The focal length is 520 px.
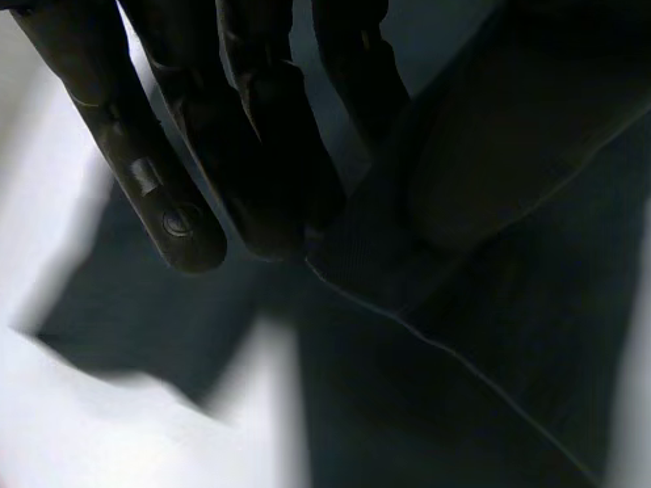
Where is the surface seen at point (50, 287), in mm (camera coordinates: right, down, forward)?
(-259, 42, 484)

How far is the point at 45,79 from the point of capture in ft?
2.576

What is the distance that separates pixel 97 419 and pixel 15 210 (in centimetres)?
38.9

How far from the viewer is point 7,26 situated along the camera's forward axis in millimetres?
749

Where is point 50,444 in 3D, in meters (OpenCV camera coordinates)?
(-0.208, 0.151, 0.382)

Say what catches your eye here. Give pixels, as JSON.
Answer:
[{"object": "garment", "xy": [487, 392]}]

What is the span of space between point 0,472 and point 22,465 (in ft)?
0.105

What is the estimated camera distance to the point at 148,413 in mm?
334

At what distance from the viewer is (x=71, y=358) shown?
0.411m

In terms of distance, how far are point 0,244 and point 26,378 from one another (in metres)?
0.250

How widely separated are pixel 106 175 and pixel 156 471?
0.306 metres

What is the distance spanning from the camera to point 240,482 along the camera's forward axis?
278mm

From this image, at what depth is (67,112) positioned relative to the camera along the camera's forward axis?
2.177ft

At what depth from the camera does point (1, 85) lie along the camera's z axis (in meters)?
0.737

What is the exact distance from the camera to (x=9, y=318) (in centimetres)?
51.4
